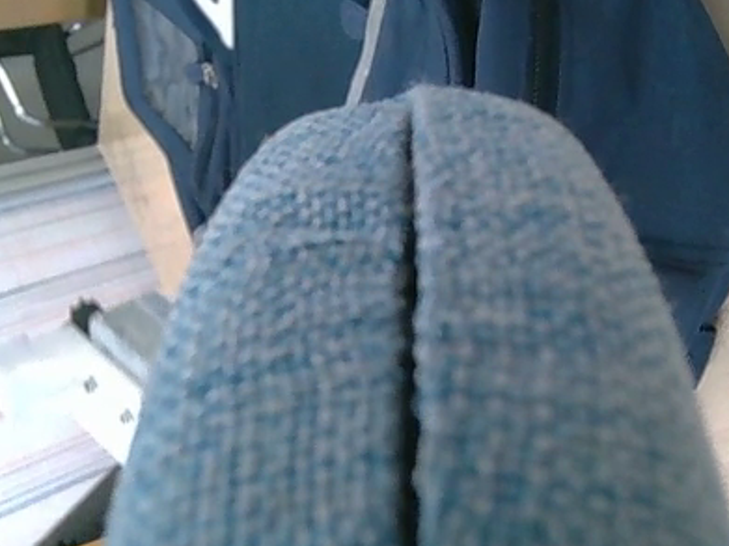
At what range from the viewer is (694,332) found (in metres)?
0.230

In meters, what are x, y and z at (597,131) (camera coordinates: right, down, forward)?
(0.070, -0.043, 0.213)

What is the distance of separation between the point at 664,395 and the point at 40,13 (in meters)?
0.951

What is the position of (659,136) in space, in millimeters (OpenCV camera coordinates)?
(87, -40, 207)

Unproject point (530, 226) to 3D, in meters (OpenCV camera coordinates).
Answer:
(0.015, -0.004, 0.065)

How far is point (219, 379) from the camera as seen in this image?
6.1cm

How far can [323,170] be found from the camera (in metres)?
0.071

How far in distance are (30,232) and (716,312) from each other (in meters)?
0.867

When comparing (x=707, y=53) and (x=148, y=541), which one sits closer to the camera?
(x=148, y=541)

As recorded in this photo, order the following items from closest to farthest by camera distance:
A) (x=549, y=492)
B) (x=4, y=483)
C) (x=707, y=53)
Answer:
(x=549, y=492) → (x=707, y=53) → (x=4, y=483)

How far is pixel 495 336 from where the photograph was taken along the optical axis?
0.192 feet

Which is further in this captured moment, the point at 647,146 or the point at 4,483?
the point at 4,483

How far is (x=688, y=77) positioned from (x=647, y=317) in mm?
163

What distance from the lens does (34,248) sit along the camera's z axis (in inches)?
36.04

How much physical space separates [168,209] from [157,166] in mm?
48

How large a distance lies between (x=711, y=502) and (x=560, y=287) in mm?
21

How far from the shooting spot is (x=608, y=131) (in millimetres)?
212

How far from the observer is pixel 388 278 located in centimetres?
6.3

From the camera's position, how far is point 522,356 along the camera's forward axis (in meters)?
0.058

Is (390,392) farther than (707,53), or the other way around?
(707,53)

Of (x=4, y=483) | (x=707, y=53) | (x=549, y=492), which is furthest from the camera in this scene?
(x=4, y=483)

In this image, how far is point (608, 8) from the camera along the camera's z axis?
0.666 feet

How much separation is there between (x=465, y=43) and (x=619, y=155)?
0.063 meters
